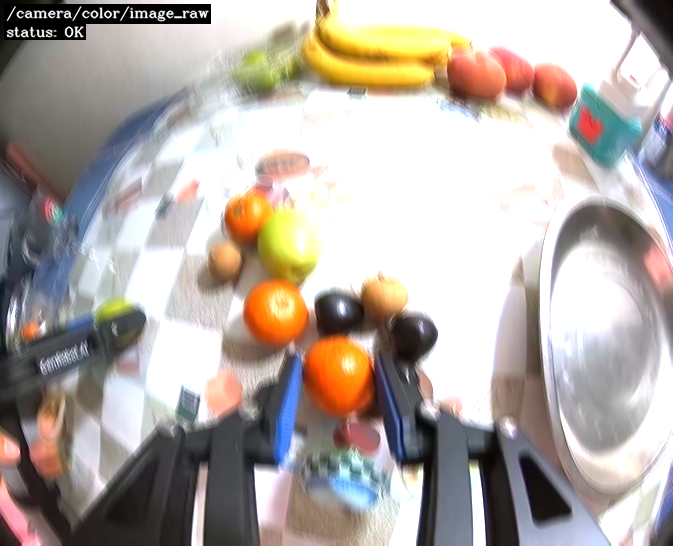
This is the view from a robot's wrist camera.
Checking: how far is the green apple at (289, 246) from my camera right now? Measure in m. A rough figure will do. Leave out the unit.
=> 0.15
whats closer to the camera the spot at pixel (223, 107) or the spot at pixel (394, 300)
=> spot at pixel (394, 300)
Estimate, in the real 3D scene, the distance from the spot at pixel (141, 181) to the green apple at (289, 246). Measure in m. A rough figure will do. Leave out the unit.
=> 0.29
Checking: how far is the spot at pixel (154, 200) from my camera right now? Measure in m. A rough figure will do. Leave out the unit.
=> 0.25
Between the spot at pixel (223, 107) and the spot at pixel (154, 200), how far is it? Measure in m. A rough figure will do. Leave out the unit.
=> 0.17
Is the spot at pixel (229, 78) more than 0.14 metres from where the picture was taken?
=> yes
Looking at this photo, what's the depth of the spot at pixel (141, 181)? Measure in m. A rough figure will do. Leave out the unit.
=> 0.27
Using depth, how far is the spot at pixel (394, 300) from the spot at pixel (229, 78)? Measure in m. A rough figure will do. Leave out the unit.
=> 0.38
